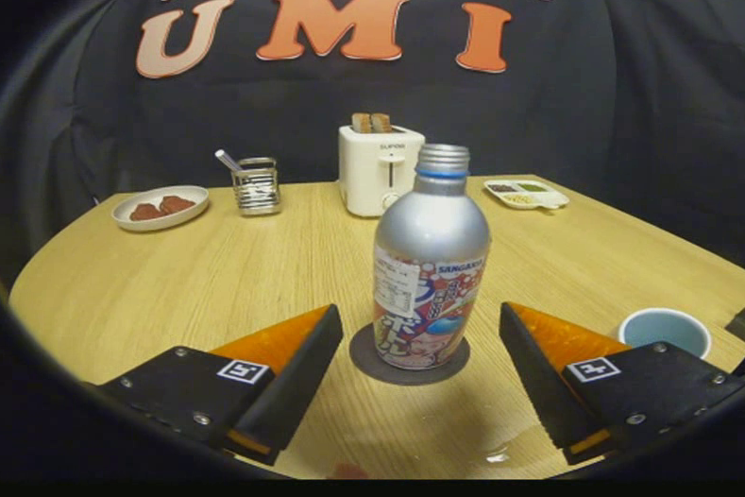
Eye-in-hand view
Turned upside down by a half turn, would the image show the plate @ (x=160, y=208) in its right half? yes
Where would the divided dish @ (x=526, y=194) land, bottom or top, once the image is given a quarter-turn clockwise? bottom
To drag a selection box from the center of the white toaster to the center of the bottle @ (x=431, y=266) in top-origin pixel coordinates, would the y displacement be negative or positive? positive
